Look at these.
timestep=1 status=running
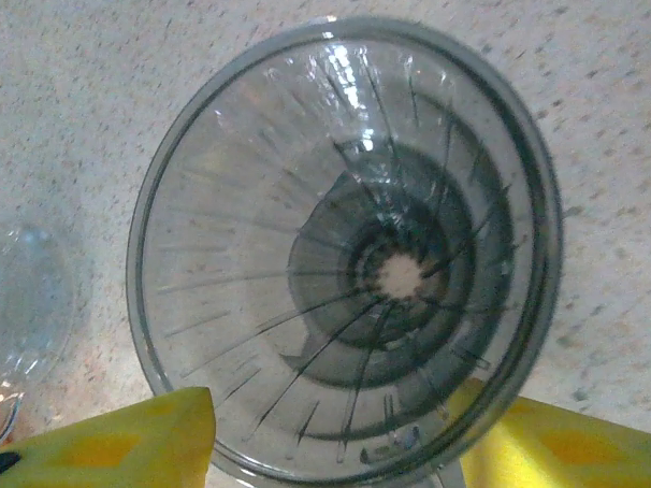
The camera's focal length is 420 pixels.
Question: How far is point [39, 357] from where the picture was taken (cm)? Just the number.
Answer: 25.1

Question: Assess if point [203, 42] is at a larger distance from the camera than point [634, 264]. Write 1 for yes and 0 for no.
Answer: 1

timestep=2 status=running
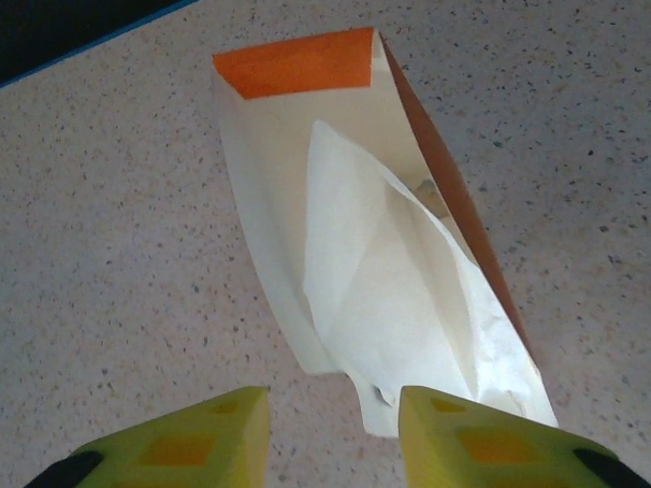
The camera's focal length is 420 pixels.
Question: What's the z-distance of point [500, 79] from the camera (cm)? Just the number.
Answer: 23.4

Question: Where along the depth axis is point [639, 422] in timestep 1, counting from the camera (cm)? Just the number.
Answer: 12.6

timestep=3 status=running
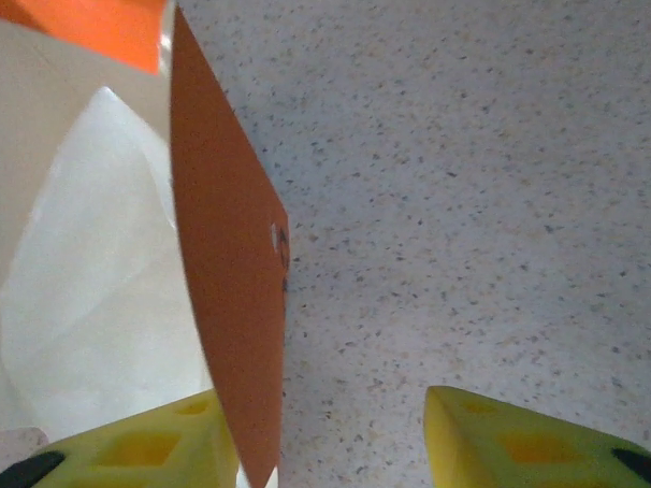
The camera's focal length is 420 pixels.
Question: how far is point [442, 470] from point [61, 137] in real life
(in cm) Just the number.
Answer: 21.9

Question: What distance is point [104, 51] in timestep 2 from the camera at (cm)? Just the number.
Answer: 33.0

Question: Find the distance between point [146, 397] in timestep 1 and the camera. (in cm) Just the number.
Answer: 21.0

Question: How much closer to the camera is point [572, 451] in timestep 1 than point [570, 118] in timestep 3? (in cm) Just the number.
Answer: 16.9

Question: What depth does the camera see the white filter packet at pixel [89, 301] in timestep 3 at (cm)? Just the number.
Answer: 18.5

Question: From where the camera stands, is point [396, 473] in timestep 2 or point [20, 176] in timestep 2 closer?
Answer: point [396, 473] in timestep 2

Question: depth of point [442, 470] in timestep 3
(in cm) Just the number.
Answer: 8.0

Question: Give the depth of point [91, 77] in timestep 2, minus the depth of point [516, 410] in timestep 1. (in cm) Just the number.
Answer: 25.2

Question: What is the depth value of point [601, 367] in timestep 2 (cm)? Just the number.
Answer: 18.6

